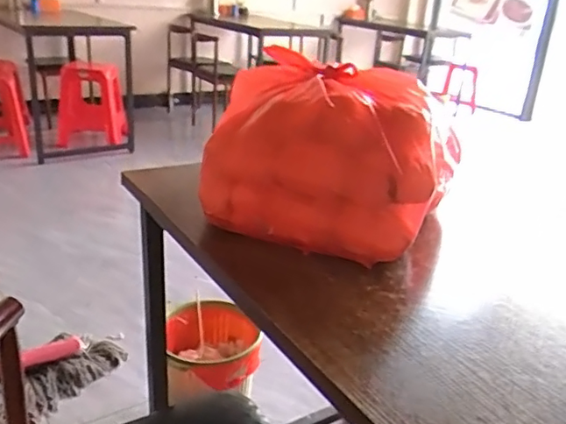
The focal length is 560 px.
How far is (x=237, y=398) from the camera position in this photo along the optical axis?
2.984 ft

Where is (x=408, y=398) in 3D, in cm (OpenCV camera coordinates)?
(10.5, 15.6, 46.9)

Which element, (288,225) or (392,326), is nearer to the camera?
(392,326)

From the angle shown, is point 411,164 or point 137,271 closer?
point 411,164

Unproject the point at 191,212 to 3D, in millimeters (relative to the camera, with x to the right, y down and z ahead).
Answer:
(-124, 1, 759)

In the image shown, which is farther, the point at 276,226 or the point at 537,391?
the point at 276,226

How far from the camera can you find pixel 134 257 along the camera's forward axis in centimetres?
238.3

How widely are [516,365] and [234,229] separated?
1.217 ft

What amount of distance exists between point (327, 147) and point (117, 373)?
3.805 ft

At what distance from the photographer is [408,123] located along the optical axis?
692 millimetres

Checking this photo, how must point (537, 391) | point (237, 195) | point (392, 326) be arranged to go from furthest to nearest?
point (237, 195) → point (392, 326) → point (537, 391)

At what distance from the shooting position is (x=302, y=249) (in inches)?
27.22

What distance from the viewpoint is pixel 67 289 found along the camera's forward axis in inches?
77.50

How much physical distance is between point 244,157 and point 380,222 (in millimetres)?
201

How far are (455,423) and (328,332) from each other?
14.5cm

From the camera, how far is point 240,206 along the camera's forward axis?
2.394 feet

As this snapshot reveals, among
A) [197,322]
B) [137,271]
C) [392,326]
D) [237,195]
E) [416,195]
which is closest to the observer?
[392,326]

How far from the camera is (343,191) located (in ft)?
2.236

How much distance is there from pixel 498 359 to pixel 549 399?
2.14 inches

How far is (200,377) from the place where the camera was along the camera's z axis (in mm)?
1272

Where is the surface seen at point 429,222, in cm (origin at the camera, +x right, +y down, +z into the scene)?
(20.8, 1.4, 79.4)

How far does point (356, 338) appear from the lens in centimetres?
53.8
